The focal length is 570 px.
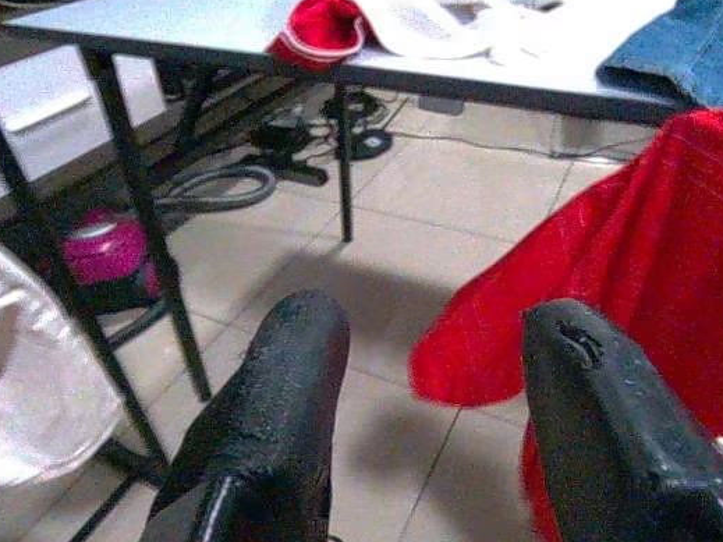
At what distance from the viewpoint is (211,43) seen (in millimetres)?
555

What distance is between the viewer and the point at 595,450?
66 mm

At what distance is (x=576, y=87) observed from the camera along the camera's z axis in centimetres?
39.2

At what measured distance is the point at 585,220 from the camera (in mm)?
363

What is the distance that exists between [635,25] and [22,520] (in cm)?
102.2

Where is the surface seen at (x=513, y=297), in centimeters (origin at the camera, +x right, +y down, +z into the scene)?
(11.5, 2.0, 42.6)

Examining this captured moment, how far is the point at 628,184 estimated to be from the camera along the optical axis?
12.68 inches

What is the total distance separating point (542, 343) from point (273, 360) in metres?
0.041

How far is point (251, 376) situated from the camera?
7.2 cm

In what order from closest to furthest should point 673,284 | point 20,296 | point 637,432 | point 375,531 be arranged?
point 637,432, point 673,284, point 20,296, point 375,531

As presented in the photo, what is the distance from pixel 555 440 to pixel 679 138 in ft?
0.893

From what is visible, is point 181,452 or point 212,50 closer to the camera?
point 181,452

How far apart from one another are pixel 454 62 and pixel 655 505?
0.437 metres

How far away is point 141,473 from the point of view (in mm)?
925

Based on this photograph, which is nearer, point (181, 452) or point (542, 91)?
point (181, 452)

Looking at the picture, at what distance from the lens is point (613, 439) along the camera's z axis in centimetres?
6.2

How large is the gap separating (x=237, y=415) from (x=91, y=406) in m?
0.576

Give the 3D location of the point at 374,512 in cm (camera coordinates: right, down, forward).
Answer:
(2.0, 37.5, 88.0)

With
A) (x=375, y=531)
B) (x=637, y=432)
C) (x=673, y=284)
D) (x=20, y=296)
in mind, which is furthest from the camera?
(x=375, y=531)

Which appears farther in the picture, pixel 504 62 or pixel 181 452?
pixel 504 62

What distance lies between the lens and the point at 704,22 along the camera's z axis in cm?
38.8

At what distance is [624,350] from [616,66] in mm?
367

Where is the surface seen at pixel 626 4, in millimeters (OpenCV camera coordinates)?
(214, -216, 448)
